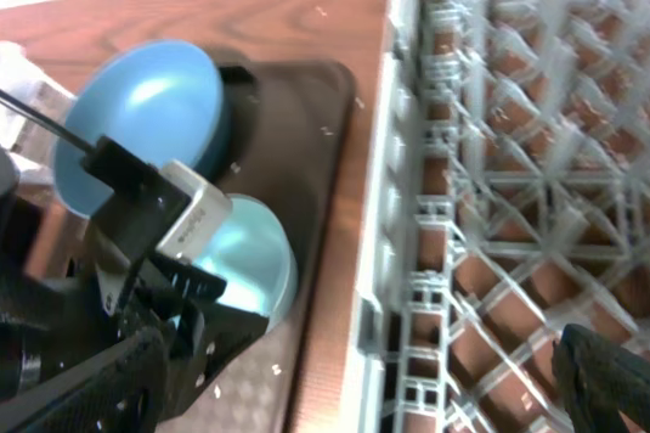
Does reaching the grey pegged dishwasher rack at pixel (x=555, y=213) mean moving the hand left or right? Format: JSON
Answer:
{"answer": "right"}
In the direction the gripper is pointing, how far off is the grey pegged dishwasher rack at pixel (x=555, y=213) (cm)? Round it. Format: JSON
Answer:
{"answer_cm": 19}
